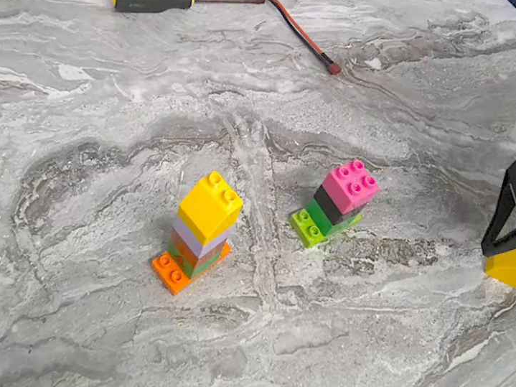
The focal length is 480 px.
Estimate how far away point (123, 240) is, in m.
0.41
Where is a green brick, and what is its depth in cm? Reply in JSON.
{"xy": [303, 224], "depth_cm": 43.6}
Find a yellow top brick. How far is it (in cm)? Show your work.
Pixel: (212, 206)
Edge pixels: (188, 227), (232, 189)
Span in the image = √((232 - 188)² + (227 - 189)²) = 58 px
Real span ≈ 4.0 cm
Depth = focal length × real span / span in the image = 480 × 4.0 / 58 = 33.1 cm
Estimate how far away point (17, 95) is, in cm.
46.6
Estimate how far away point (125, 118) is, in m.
0.47
